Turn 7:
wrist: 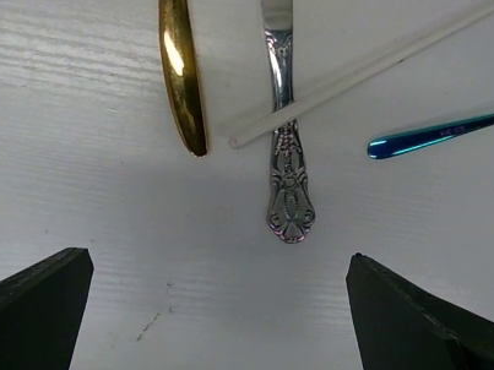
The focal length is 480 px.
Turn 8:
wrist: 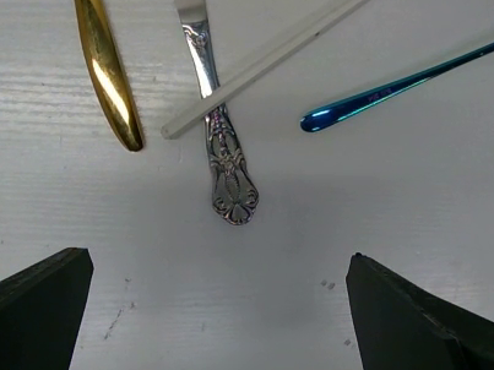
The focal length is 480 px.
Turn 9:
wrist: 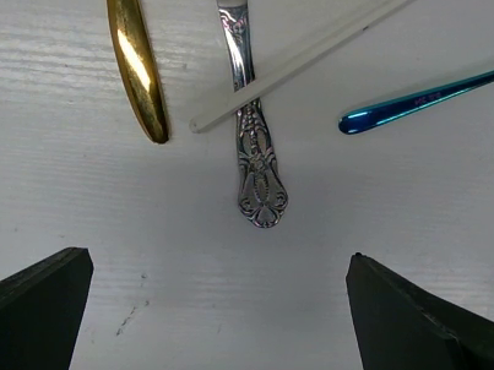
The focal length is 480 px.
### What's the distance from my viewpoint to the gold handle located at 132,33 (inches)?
9.1 inches

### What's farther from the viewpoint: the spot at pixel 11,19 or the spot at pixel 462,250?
the spot at pixel 462,250

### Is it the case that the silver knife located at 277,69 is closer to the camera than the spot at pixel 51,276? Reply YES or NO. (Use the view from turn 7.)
NO

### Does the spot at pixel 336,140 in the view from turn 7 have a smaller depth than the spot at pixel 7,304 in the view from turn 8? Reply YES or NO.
NO

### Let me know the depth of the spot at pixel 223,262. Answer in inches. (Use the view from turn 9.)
10.3 inches

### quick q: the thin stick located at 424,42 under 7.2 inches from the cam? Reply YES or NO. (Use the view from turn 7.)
NO

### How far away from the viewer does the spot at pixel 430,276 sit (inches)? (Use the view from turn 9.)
10.8 inches

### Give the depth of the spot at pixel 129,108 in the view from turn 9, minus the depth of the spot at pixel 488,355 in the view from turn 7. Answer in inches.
6.8 inches

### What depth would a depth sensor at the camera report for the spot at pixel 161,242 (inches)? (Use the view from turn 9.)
10.1 inches

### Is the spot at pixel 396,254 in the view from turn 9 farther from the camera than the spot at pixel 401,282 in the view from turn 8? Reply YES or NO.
YES

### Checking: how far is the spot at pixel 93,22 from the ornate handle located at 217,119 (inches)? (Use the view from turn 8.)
3.1 inches

